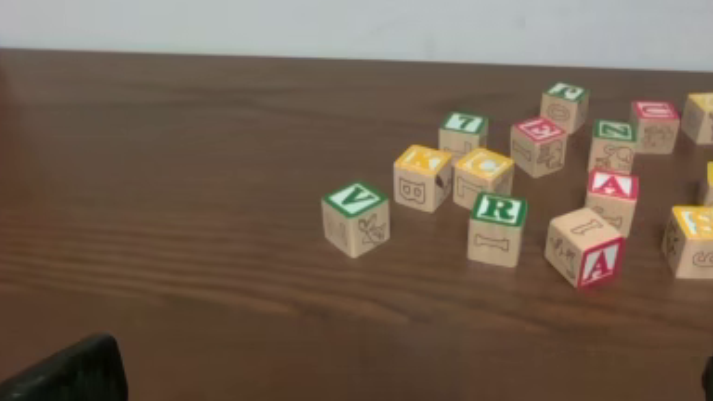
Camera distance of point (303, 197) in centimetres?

42.6 cm.

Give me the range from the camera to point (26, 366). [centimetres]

32.2 cm.

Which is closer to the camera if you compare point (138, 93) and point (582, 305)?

Point (582, 305).

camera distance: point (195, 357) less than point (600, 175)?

Yes.

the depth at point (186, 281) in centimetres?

36.4 cm.

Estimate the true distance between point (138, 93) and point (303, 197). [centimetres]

25.4 cm.

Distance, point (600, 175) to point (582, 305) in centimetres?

9.3 cm.

